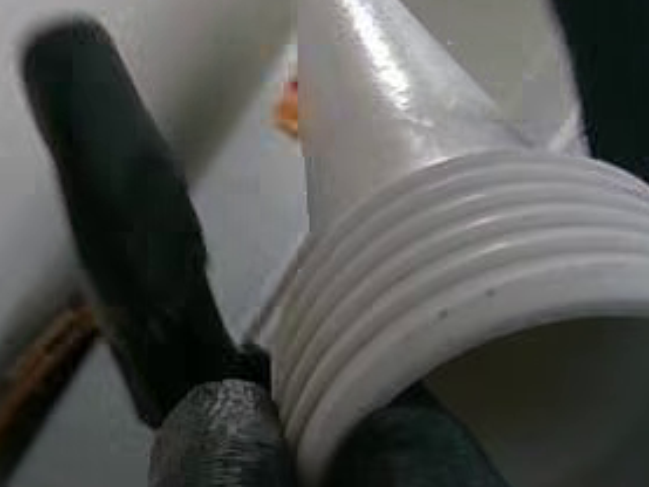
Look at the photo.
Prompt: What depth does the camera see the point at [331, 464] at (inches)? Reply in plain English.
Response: The point at [331, 464] appears at a camera distance of 2.9 inches.

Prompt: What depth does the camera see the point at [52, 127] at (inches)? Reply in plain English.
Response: The point at [52, 127] appears at a camera distance of 5.9 inches.

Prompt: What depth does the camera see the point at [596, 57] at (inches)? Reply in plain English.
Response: The point at [596, 57] appears at a camera distance of 6.5 inches.

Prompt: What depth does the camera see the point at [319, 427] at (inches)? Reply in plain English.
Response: The point at [319, 427] appears at a camera distance of 2.9 inches.

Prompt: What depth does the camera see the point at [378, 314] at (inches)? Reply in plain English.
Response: The point at [378, 314] appears at a camera distance of 3.0 inches.

